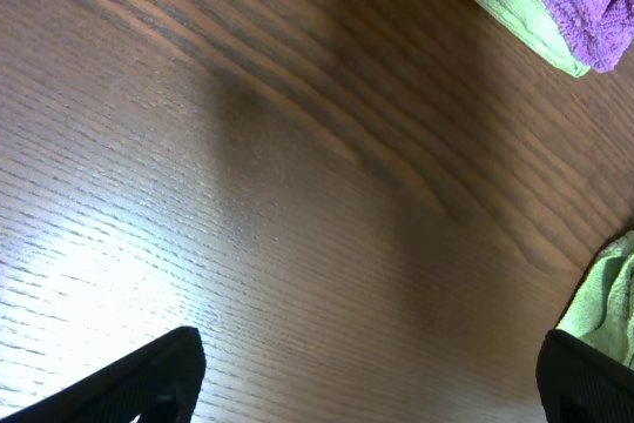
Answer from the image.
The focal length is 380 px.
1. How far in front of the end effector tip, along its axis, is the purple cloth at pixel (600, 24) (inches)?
5.4 inches
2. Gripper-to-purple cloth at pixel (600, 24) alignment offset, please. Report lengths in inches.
right by 4.6 inches; up by 2.9 inches
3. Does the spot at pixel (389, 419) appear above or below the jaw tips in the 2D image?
below
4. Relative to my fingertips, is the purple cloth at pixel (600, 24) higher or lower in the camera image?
higher
